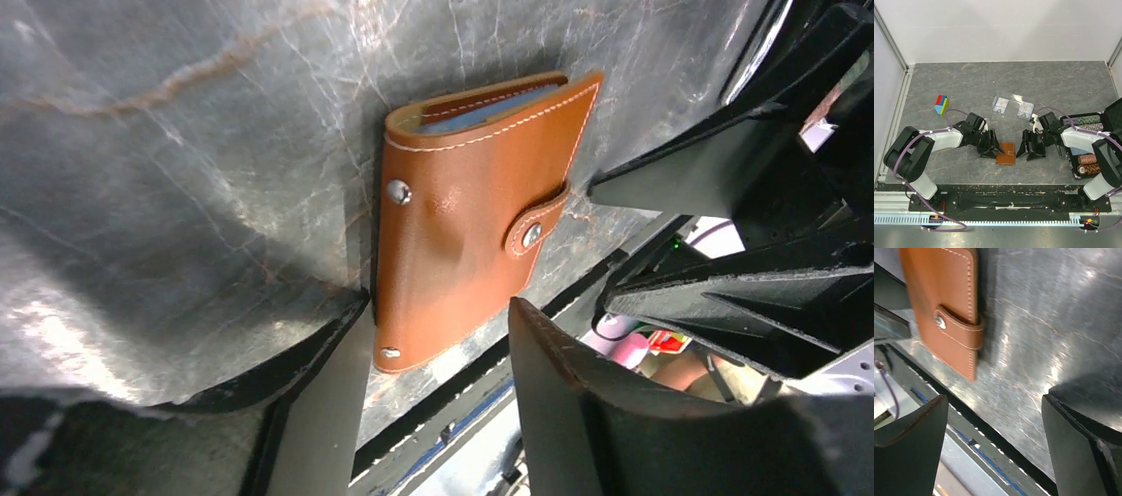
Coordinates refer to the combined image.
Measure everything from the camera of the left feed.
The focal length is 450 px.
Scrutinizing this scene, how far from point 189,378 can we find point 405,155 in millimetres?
79

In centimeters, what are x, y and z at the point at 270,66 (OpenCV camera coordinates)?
(-3.1, -3.3, 8.0)

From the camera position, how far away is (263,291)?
0.114 metres

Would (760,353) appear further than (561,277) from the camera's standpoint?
No

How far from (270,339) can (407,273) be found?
1.68 inches

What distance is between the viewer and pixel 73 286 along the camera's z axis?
0.260 feet

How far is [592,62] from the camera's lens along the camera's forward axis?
15.7 cm

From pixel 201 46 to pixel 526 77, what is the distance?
0.086 metres

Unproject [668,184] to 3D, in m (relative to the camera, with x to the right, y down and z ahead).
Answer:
(0.111, -0.032, 0.220)

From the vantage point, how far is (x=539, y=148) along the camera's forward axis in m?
0.132

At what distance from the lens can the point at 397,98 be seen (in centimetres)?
10.5

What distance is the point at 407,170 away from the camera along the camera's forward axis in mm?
106

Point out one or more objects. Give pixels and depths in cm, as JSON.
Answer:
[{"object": "credit cards", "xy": [479, 116], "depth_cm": 11.5}]

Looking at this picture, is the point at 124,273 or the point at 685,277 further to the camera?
the point at 685,277

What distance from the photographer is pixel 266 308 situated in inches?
4.65

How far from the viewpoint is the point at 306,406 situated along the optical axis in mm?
74

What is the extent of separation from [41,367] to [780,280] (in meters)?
0.213

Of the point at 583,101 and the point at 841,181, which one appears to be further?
the point at 841,181
